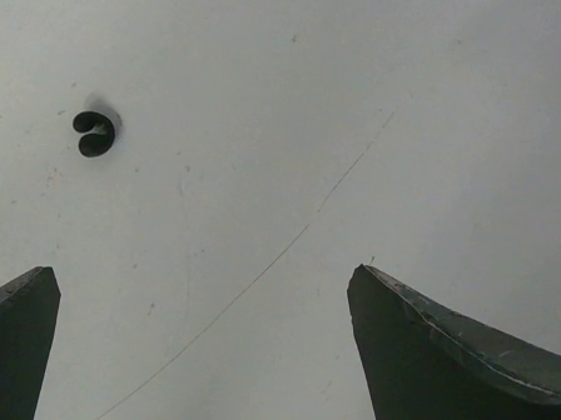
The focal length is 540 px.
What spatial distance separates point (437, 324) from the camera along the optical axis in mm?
103

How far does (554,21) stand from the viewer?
27.8 centimetres

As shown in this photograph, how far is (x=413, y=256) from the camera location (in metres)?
0.29

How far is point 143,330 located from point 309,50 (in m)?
0.18

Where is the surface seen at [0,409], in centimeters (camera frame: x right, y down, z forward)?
(-5.6, 4.0, 10.0)

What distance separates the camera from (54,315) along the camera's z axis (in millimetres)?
136

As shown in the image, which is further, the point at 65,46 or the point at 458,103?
the point at 65,46

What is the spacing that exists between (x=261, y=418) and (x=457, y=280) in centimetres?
12.8

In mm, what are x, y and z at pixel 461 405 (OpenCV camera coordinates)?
(28, 31, 89)

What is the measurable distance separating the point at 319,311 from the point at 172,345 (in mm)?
86

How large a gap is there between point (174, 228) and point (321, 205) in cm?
8.2

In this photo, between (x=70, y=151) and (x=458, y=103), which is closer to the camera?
(x=458, y=103)

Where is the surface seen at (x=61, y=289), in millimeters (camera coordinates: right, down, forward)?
(-131, 48, 309)

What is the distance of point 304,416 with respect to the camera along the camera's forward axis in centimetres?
29.6

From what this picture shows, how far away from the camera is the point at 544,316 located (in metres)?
0.28

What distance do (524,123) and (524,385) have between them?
232mm

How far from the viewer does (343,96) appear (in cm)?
28.9

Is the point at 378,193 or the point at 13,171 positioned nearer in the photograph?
the point at 378,193

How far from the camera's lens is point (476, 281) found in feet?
0.94

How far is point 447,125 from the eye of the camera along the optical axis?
284 mm
